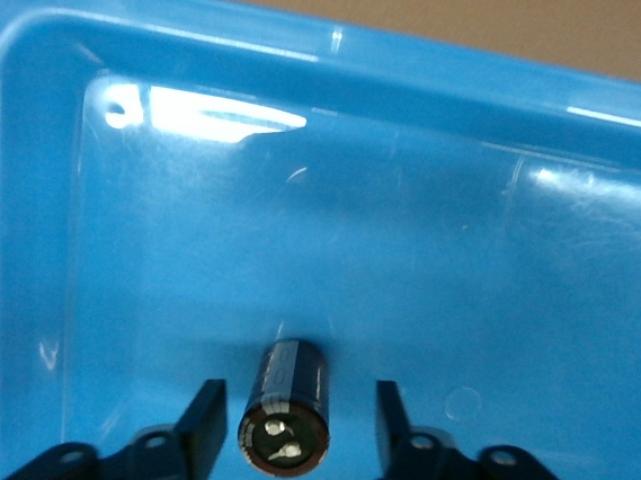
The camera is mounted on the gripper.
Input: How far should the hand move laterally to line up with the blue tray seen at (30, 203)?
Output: left by 9.4 centimetres
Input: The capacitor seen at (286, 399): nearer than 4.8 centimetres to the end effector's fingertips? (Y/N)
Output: Y
